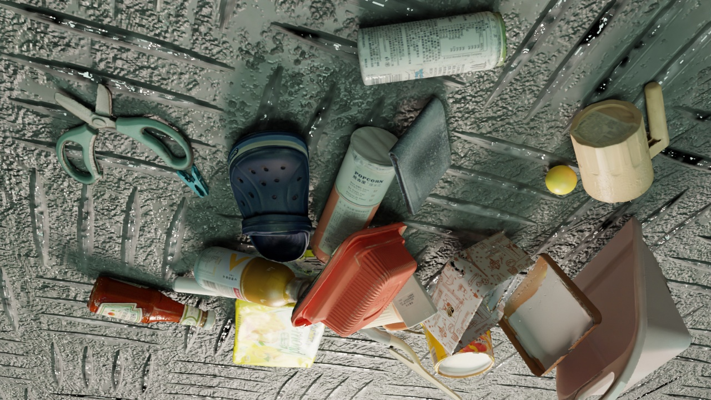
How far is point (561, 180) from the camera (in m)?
0.677
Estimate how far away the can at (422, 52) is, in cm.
52.8
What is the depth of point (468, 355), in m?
0.901
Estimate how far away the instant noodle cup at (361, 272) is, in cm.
71.4
